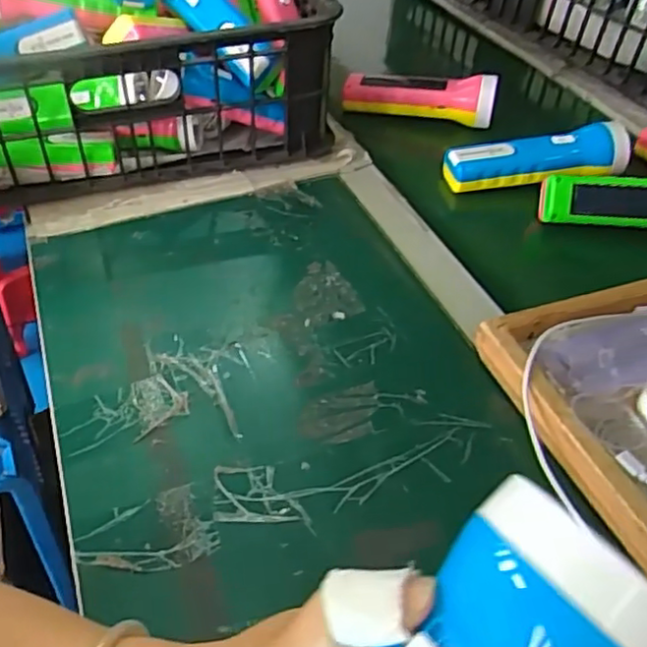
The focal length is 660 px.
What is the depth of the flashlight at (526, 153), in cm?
62.0
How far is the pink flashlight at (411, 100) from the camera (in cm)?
72.1
